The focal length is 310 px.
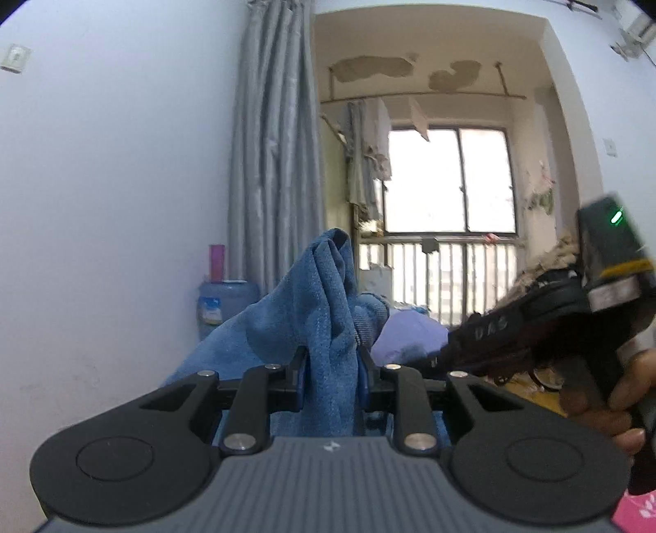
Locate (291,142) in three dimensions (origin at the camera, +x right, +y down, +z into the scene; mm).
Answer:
(-186, -687, 1399)

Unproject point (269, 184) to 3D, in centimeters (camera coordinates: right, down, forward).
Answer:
(-29.2, -48.1, 145.3)

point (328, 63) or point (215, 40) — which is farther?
point (328, 63)

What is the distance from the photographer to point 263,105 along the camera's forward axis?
1438 millimetres

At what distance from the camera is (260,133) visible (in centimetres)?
145.6

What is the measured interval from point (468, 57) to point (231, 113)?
217.4 cm

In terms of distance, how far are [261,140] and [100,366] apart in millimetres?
1286

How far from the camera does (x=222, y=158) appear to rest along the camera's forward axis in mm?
1488

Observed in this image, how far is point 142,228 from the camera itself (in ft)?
3.411

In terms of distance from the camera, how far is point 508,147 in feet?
8.834

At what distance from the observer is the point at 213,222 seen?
148.4cm

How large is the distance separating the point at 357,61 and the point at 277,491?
3180 millimetres

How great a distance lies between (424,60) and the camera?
2231 mm

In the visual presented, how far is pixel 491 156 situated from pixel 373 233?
1582mm

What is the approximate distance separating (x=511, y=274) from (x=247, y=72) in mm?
2819

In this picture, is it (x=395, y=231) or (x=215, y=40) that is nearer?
(x=215, y=40)

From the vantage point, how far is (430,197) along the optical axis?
3.046 metres

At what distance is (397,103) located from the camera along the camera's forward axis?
8.663 ft

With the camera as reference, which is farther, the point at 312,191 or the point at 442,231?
the point at 442,231

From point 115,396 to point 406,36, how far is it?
302.3cm

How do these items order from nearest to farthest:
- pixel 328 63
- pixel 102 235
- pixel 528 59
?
pixel 102 235
pixel 528 59
pixel 328 63

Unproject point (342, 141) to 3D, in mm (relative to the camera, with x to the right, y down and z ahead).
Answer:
(116, -1184, 2414)

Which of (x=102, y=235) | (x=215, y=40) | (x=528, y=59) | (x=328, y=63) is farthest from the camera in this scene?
(x=328, y=63)
